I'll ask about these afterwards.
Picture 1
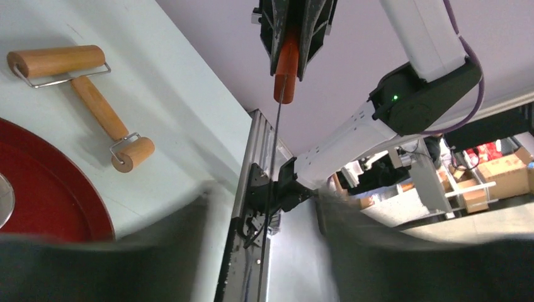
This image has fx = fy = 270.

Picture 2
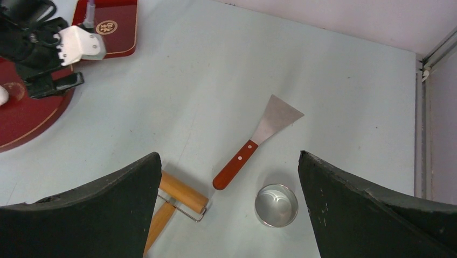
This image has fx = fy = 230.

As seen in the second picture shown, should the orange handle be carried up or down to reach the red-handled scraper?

up

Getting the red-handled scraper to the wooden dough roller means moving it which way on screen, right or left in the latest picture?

left

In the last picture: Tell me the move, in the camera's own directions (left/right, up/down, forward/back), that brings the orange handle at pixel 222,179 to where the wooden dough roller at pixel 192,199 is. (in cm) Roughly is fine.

left by 5 cm; down by 3 cm; back by 2 cm

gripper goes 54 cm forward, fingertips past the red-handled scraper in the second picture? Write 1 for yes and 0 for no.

1

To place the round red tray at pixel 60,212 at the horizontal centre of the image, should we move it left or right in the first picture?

right

